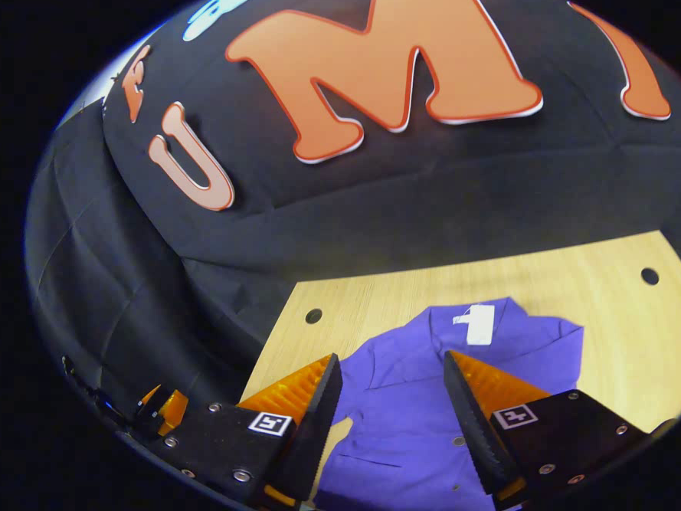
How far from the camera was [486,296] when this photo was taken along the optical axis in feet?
1.443

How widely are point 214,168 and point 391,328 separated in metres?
0.522

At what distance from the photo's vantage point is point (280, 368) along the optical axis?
1.721ft

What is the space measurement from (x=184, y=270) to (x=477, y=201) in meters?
0.905

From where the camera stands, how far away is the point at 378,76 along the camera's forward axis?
0.220m

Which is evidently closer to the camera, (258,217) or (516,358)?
(516,358)

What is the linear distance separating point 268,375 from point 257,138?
56.9 cm

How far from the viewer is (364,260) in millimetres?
588

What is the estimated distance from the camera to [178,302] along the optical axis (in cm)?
76.1

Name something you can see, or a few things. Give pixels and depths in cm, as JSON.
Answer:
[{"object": "purple garment", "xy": [420, 401], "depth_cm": 31.5}]

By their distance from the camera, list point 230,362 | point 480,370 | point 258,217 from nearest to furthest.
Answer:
point 480,370, point 258,217, point 230,362

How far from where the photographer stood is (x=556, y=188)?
10.72 inches

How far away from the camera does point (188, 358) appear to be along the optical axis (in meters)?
0.842

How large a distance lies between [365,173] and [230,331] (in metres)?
0.841

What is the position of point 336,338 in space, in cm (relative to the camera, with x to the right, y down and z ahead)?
(-1.4, 21.4, 53.7)

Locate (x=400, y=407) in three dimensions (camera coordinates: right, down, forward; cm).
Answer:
(8.4, 28.2, 32.0)

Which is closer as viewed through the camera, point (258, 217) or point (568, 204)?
point (568, 204)

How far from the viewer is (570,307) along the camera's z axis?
1.001 ft
